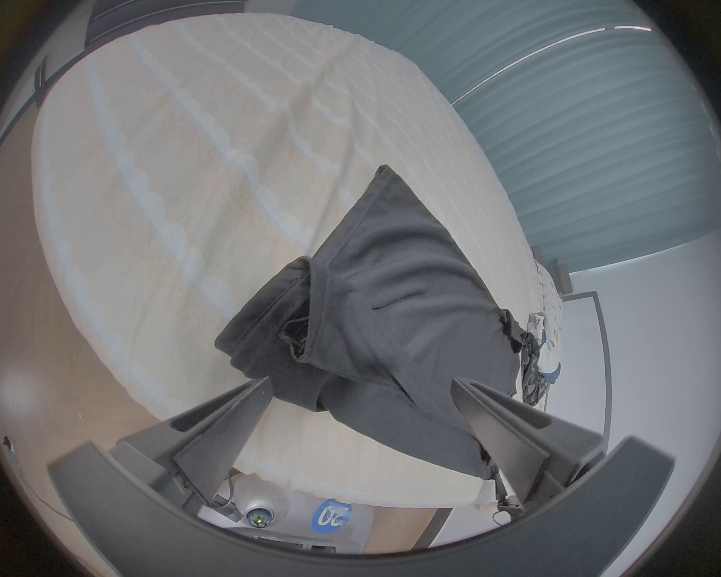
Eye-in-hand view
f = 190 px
Operator: Is the spot at pixel [452, 120] located more distant from the camera compared to the spot at pixel [401, 169]? Answer yes or no.
Robot: Yes.
Operator: Is the spot at pixel [432, 332] located more distant from the camera compared to the spot at pixel [316, 147]? Answer yes or no.
Robot: Yes.
Operator: Is the spot at pixel [296, 254] located more distant from the camera compared to the spot at pixel [335, 174]? Answer yes or no.
Robot: No.
Operator: For the log: distance between the spot at pixel [401, 169] and the spot at pixel [335, 174] (inches)? Leave out the unit.
Robot: 5.2
Operator: If you measured straight from the spot at pixel [432, 332] to the spot at pixel [296, 254] with a ruler, what would you get (inches)? Leave out the unit.
Robot: 6.9
Operator: how far away is the spot at pixel [452, 120] from the spot at pixel [356, 177]
(in inches) Leave out the unit.
Robot: 32.1
